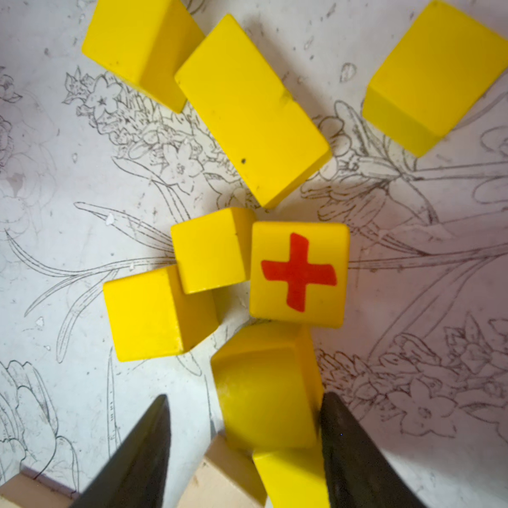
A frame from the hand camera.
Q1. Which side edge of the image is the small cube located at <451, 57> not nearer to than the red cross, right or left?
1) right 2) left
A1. 2

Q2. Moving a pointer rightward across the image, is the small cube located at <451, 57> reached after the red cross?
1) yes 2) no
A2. 1

